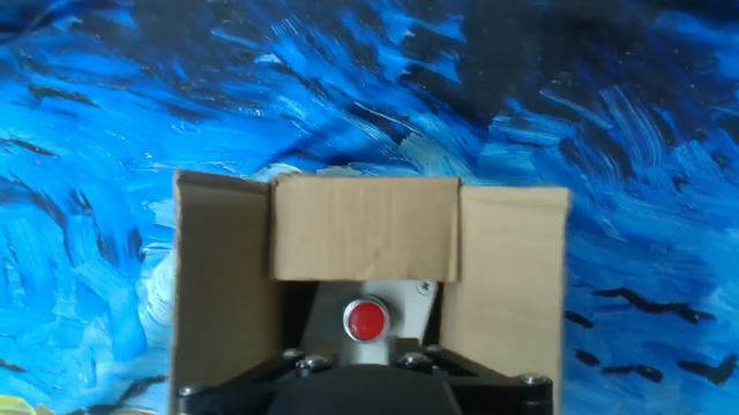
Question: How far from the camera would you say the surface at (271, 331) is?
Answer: About 307 millimetres.

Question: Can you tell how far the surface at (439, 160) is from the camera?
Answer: It's about 417 millimetres away.

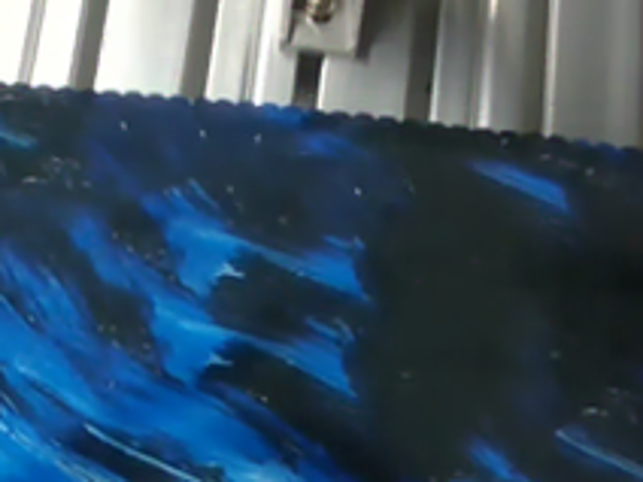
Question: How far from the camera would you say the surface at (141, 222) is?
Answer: About 452 millimetres.

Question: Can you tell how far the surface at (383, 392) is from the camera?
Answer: It's about 437 millimetres away.

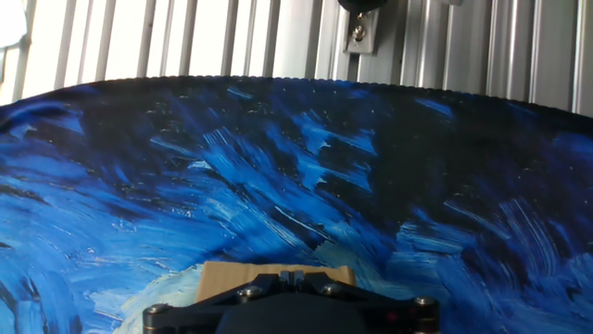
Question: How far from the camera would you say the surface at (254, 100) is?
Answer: About 378 millimetres.

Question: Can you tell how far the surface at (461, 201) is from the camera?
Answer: It's about 364 millimetres away.

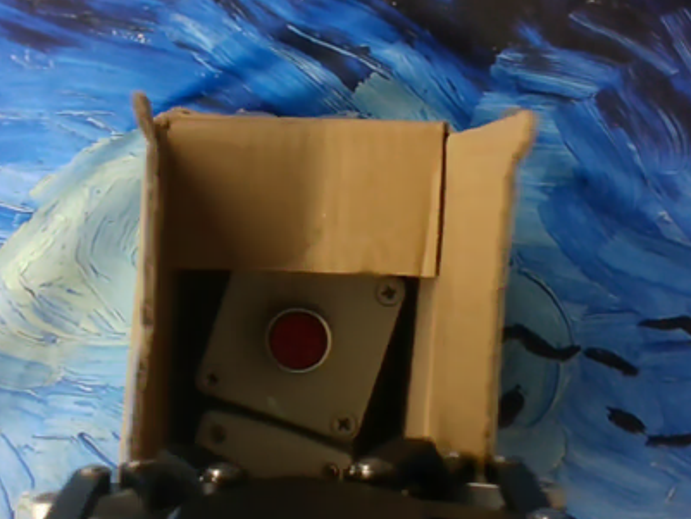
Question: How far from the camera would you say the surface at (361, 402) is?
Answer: About 330 millimetres.

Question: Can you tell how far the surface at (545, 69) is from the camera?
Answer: It's about 412 millimetres away.

